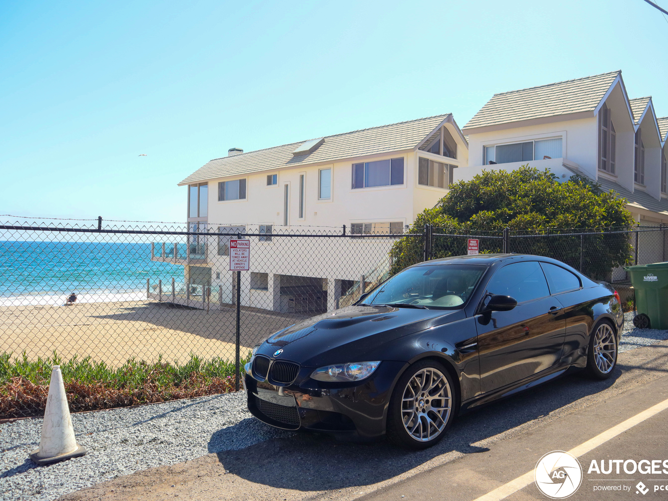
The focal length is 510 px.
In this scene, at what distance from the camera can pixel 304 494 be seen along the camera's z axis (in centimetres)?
341

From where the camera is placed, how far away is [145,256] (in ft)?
102

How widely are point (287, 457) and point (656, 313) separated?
7.85 m

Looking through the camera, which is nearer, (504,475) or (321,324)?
(504,475)

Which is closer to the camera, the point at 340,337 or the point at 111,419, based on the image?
the point at 340,337

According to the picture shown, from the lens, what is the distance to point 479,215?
14.3 metres

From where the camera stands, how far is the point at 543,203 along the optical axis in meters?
14.1

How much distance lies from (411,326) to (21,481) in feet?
10.3

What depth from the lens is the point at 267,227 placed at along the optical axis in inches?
1125

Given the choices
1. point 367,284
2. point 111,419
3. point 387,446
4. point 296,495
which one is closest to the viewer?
point 296,495

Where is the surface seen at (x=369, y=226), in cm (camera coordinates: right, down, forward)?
(162, -110, 2309)

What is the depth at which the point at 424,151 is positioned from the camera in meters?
21.7

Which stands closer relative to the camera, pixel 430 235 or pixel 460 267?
pixel 460 267

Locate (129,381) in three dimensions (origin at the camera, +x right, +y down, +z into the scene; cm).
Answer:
(-236, 150, 590)

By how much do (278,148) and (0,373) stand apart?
25593 mm

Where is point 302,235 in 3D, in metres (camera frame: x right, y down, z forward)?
(-0.44, -0.20, 7.03)

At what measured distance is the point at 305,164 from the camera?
25.6m

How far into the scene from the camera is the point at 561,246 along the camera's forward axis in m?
13.1

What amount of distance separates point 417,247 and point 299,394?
10274 millimetres

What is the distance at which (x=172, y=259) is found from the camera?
3261 centimetres

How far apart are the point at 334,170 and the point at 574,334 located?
19835mm

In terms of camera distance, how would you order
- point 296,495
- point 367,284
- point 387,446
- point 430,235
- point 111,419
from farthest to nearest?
point 367,284 → point 430,235 → point 111,419 → point 387,446 → point 296,495

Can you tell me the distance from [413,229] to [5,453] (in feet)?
35.2
